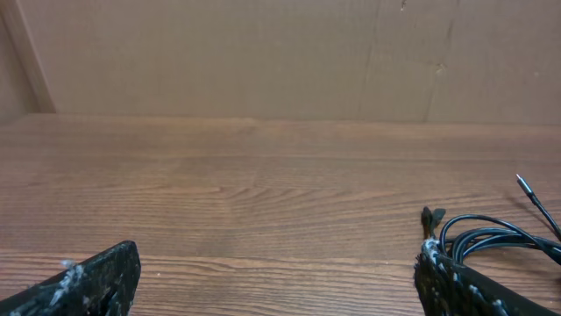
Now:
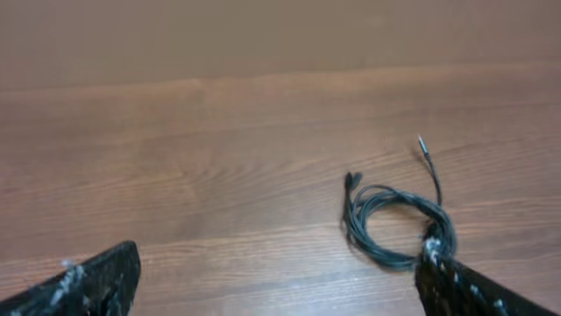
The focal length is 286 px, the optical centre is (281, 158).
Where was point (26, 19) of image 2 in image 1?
[115, 50]
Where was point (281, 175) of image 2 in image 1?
[337, 203]
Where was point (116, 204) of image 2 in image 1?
[138, 209]
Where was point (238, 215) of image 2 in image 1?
[281, 237]
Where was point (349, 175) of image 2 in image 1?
[427, 210]
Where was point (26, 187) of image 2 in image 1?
[54, 183]
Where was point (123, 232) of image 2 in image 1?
[137, 236]
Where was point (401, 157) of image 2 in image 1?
[491, 201]
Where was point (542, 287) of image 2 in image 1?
out of view
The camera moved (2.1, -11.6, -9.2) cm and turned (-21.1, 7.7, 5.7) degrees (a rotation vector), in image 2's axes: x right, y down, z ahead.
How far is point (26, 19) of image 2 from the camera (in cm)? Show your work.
Same point in image 1: (115, 50)
Lens distortion: small
With the camera's turn undone = (115, 50) rotated by (21.1, -7.7, -5.7) degrees = (-16, -93)
Disparity in y = -93 - 19 = -112 px
Pixels from centre = -93 - 158 = -251 px
Depth = (focal length × move down - pixels from centre × move ahead) / disparity = (286 × (-11.6) - (-251) × (-9.2)) / (-112) = (-3317.6 - 2309.2) / (-112) = -5626.8 / (-112) = 50.2 cm
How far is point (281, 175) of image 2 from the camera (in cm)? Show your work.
Same point in image 1: (337, 203)
Lens distortion: small
With the camera's turn undone = (337, 203) rotated by (21.1, -7.7, -5.7) degrees = (297, 93)
Disparity in y = 93 - 175 = -82 px
Pixels from centre = 93 - 158 = -65 px
Depth = (focal length × move down - pixels from centre × move ahead) / disparity = (286 × (-11.6) - (-65) × (-9.2)) / (-82) = (-3317.6 - 598) / (-82) = -3915.6 / (-82) = 47.8 cm
